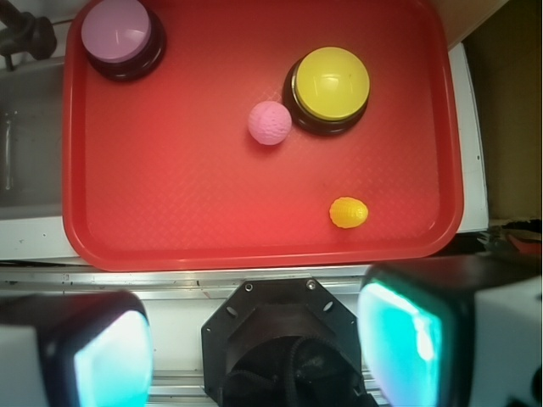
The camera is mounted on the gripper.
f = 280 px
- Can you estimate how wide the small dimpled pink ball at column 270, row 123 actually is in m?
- 0.041 meters
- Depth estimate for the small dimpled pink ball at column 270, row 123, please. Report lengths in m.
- 0.257 meters
